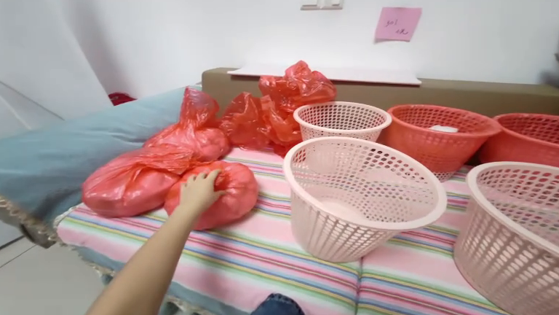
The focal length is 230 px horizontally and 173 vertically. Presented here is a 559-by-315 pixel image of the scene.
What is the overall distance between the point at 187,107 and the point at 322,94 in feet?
1.599

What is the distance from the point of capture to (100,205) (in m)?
0.642

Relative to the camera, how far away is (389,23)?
30.25 inches

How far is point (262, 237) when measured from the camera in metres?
0.619

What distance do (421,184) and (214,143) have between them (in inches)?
26.53

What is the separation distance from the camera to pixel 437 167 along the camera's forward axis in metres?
0.719

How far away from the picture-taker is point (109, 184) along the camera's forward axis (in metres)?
0.629

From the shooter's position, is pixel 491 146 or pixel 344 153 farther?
pixel 491 146

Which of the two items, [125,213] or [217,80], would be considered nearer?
[125,213]

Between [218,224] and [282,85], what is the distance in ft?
1.930

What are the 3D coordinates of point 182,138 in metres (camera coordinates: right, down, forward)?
(-0.340, -0.091, 0.822)

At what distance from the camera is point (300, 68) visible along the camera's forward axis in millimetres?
754

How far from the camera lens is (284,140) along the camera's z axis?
28.94 inches

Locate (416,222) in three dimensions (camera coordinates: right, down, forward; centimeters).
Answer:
(21.6, 13.2, 39.0)

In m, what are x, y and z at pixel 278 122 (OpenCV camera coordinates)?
(-0.004, -0.137, 0.664)

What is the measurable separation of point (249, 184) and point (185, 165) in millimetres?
212

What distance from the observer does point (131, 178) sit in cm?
64.7

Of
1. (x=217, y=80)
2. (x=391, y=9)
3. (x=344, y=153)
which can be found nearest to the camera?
(x=344, y=153)

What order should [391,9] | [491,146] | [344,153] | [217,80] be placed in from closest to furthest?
1. [344,153]
2. [491,146]
3. [391,9]
4. [217,80]

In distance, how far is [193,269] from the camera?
0.570 metres

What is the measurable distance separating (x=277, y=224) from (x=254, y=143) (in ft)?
1.324

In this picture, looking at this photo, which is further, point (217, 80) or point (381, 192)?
point (217, 80)

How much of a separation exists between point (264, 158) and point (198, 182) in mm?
449
